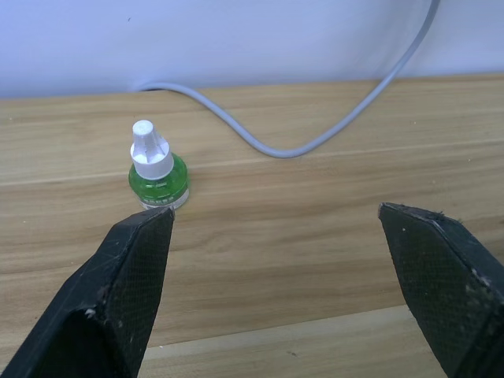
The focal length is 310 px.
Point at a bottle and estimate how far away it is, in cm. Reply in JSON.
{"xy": [158, 177], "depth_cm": 21.3}
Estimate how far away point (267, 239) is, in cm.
23.5
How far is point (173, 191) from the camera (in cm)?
22.8
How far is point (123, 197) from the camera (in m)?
0.245
